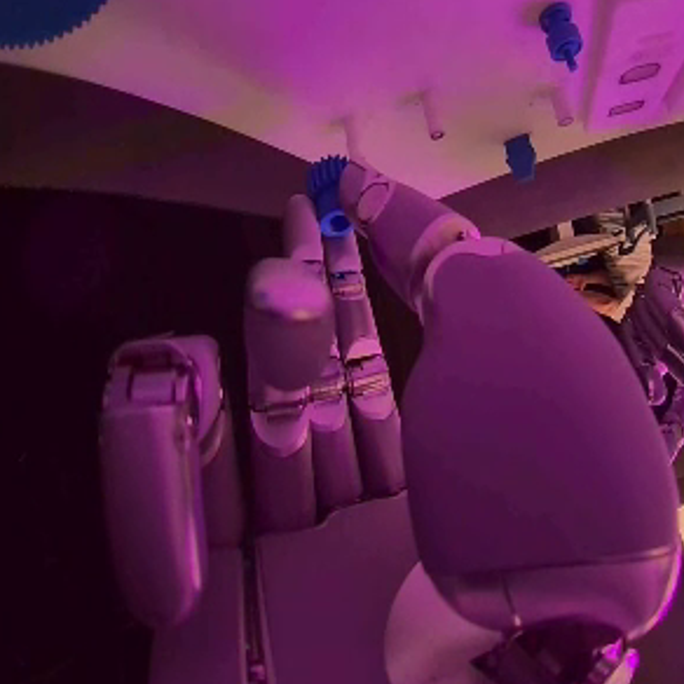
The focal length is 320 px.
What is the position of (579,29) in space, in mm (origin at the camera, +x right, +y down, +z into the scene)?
(94, -107, 79)

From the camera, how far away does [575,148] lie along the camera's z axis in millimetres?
190

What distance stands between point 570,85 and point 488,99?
0.162ft

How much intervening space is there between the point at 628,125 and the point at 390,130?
0.177 meters

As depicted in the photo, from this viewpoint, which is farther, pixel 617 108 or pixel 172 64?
pixel 617 108

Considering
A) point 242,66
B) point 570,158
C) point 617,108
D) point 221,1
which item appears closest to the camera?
point 221,1

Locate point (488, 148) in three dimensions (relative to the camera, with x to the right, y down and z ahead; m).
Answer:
(0.098, -0.109, 0.186)

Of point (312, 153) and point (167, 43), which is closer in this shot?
point (167, 43)

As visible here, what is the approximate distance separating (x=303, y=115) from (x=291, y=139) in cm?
1.8

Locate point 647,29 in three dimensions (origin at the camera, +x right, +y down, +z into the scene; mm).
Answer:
(118, -104, 60)

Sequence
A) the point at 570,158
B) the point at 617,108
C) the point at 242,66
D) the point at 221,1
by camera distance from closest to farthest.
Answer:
the point at 221,1, the point at 242,66, the point at 617,108, the point at 570,158

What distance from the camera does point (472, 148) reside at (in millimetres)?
185

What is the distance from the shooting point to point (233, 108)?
0.386 ft

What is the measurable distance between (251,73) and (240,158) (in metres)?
0.072

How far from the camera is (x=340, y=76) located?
0.111m

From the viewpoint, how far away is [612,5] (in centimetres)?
5.9

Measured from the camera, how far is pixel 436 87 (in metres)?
0.123

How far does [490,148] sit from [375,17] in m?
0.140

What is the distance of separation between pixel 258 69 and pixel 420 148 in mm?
115

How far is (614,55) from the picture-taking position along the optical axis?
0.080m

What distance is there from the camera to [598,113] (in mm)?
126

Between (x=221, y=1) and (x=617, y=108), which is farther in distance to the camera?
(x=617, y=108)

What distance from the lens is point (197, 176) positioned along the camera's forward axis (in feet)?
0.573
